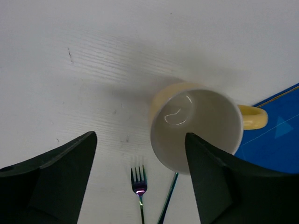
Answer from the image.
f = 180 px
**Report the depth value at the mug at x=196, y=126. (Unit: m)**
~0.238 m

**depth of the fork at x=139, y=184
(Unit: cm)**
~27.7 cm

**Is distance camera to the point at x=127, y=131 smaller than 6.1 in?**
no

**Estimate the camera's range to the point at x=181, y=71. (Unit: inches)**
~9.5 in

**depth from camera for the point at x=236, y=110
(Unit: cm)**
~15.8 cm

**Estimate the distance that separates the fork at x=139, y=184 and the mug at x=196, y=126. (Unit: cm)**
~12.5 cm

